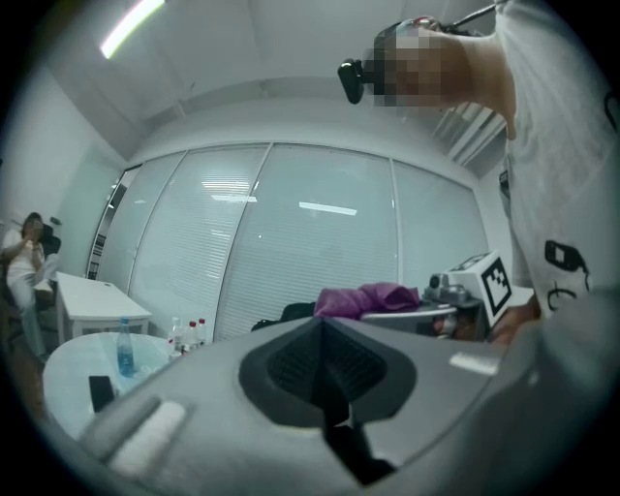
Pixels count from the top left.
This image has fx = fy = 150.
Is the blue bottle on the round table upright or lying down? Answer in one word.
Upright
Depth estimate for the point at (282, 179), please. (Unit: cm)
108.2 centimeters.
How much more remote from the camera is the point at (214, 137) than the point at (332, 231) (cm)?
31.5 centimeters.
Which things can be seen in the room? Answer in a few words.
Bottles, tables, phone, purple cloth, marker cube, two people
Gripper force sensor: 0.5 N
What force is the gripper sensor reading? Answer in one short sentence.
The gripper force sensor reads 0.5 N.
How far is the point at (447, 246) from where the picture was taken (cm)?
92.5 centimeters.
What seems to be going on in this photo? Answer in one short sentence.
Someone wearing head-mounted gear seems to be handling or setting up the gripper in an office.
